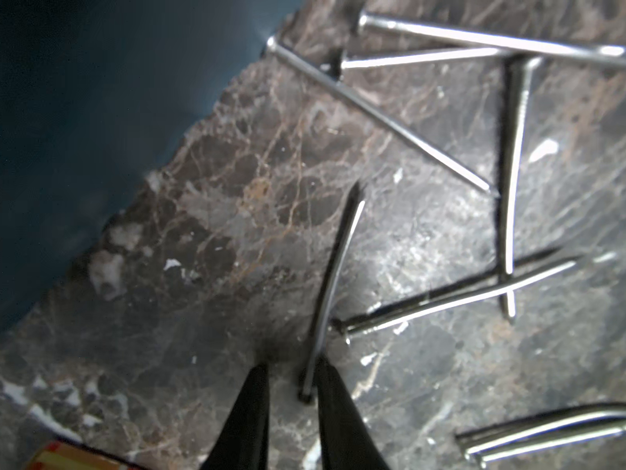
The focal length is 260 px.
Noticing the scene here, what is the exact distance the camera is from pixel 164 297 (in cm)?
8.6

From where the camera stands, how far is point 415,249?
8.5 cm

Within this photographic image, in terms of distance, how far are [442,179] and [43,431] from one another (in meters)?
0.173

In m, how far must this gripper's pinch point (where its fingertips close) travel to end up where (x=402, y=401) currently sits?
0.041

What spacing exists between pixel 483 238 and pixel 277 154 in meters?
0.067

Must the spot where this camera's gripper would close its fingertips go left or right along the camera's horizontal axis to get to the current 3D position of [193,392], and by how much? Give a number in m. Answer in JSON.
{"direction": "left", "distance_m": 0.039}

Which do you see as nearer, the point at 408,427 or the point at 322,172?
the point at 322,172

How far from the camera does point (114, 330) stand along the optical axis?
8.9 cm

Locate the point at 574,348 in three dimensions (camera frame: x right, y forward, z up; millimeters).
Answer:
(90, 98, -37)

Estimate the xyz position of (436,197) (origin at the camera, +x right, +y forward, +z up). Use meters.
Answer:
(0.036, 0.080, 0.010)

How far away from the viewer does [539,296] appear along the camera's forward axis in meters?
0.092

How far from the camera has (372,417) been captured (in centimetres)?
10.5

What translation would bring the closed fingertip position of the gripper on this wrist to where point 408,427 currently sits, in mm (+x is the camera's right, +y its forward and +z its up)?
(43, 11, -22)

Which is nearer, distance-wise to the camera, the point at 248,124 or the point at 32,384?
the point at 248,124

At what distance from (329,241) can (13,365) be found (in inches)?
4.93

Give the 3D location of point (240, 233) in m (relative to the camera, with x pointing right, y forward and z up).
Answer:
(-0.023, 0.081, 0.001)

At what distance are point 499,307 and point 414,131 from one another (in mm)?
63

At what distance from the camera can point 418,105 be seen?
73mm

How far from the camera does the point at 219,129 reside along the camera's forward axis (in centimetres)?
7.2

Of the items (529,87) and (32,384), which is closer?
(529,87)

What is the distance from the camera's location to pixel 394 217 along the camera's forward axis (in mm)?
81

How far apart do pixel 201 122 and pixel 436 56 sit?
6.4cm

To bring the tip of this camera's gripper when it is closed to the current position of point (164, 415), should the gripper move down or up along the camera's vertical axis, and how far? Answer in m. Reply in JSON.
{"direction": "down", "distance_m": 0.018}

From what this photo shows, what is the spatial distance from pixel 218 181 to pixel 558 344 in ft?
0.411

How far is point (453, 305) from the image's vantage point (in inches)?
3.57
